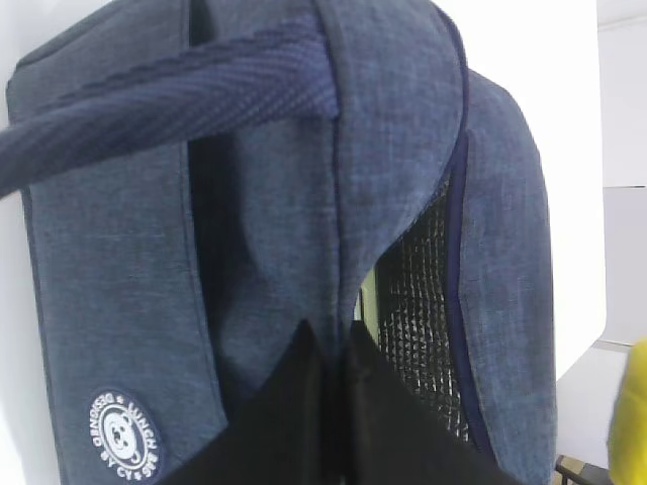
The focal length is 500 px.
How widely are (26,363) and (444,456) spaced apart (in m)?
0.230

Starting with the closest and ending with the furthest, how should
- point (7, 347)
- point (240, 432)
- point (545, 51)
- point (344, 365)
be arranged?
1. point (240, 432)
2. point (344, 365)
3. point (7, 347)
4. point (545, 51)

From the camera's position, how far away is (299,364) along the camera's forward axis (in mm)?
94

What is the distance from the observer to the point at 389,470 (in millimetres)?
63

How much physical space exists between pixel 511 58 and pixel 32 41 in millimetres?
486

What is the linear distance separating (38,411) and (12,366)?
0.087 ft

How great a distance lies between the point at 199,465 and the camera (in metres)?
0.064

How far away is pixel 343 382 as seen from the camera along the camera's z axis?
9.5 centimetres

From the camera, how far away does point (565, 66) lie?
679 mm

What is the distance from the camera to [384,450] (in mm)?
68

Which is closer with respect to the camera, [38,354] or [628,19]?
[38,354]

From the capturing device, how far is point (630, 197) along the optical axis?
3.074 feet

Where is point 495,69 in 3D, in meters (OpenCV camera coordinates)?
(0.184, -0.167, 0.534)

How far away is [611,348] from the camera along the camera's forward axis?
975mm

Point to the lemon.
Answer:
(631, 413)

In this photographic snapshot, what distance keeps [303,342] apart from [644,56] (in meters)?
0.888

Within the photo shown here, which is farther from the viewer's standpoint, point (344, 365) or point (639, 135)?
point (639, 135)

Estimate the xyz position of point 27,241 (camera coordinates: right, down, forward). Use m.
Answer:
(-0.136, 0.007, 0.230)
